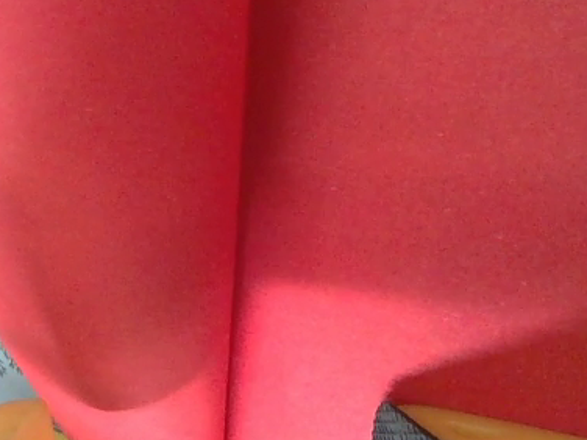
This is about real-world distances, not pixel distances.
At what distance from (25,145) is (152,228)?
20 mm

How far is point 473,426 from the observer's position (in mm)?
82

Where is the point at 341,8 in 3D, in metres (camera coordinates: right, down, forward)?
(0.006, -0.026, 0.075)

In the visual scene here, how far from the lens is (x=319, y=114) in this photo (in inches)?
3.23

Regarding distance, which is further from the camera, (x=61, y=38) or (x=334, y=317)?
(x=334, y=317)

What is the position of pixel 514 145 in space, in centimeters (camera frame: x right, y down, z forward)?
(2.5, -0.8, 7.1)

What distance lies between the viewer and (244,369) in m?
0.104

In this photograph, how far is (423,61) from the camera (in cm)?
7.3

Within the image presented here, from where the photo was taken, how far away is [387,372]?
0.090 meters

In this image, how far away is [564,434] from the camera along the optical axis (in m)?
0.081

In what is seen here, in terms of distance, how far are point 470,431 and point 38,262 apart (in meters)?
0.060

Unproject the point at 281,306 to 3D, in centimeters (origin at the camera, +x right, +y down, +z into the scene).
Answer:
(-0.2, 1.3, 9.5)

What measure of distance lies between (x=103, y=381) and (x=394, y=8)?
6.8 cm

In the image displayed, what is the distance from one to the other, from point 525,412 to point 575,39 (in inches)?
1.84

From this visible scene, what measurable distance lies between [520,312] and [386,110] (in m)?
0.030

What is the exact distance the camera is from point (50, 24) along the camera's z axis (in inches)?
2.57

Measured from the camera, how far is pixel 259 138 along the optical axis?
0.088 meters

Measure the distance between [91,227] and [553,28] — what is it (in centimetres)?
5.9

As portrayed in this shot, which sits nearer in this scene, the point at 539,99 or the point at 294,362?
the point at 539,99

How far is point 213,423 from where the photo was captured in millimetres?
107

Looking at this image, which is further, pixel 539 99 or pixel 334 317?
pixel 334 317
